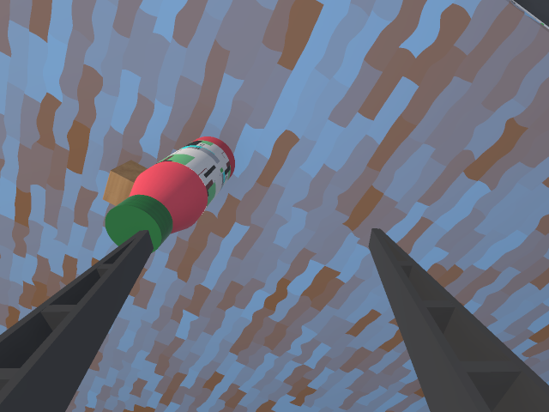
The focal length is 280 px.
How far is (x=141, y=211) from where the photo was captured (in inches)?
5.59

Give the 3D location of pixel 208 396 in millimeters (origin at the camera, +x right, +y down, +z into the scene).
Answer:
(-98, 286, 425)

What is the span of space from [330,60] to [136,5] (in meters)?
0.147

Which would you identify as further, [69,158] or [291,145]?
[69,158]

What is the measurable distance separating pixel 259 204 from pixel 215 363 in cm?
25.6

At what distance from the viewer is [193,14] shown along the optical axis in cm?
20.5

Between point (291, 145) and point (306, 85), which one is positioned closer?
point (306, 85)

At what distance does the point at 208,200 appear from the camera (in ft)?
0.633

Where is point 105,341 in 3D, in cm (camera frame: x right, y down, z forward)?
(-23.0, 18.5, 39.5)

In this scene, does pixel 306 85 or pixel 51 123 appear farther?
pixel 51 123

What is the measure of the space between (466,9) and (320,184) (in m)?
0.158

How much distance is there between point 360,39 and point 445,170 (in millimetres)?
126

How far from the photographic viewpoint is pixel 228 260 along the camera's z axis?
0.303 meters

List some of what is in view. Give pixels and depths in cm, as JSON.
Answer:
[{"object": "cube", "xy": [122, 182], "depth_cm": 24.0}, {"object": "bottle", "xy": [172, 192], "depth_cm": 16.2}]

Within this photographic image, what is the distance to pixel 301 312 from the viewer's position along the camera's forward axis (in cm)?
32.4

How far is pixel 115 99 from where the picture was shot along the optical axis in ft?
0.792

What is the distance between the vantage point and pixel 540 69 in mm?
189

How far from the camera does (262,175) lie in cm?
25.4
